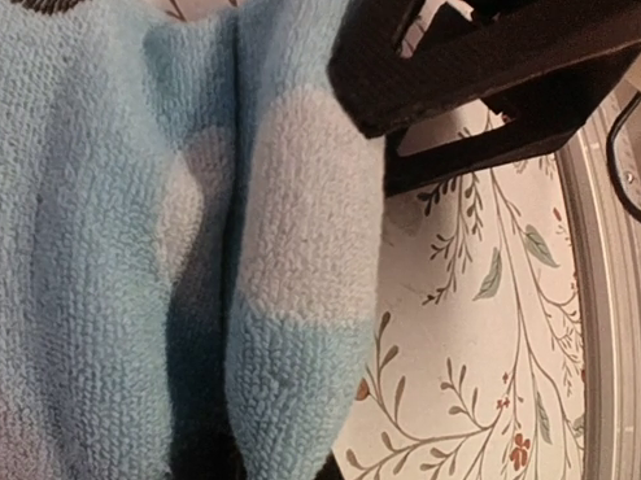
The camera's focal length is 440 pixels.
To slide the floral table covering near [465, 430] to the horizontal centre of the photo, which way should it move, right or left? left
If the goal is to get the blue towel near [122, 203] nearer the photo's vertical midline, should I tap its left or right side? left
Suppose the blue towel near [122, 203] and a cup placed at the exact middle of the image trade positions. Which way does the blue towel near [122, 203] travel, left or right? right
Would a rightward sideways sweep of the gripper, in the camera's view, be the direction that could clip the floral table covering near [465, 430]? yes
